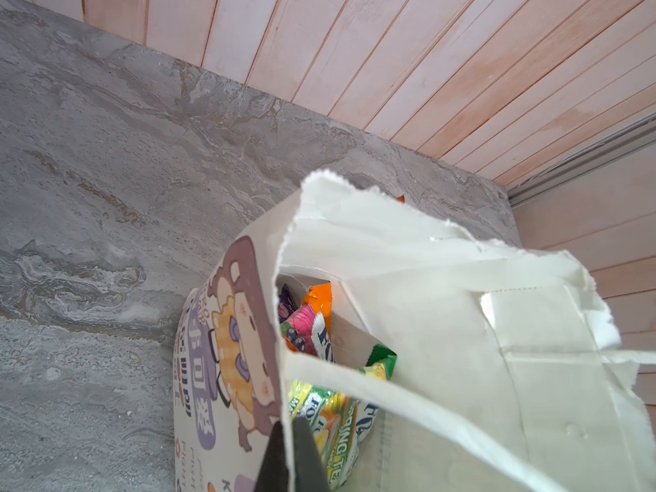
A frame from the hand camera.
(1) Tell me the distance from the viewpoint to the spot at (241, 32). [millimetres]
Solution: 386 mm.
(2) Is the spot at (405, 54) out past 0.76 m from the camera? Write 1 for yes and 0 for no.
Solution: 0
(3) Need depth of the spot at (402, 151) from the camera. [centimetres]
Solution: 60.8 cm.
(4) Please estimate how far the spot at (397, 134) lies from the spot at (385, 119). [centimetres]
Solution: 5.1 cm.
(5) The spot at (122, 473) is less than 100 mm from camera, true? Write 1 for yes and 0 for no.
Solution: 0
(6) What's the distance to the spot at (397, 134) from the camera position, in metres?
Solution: 0.590 m.
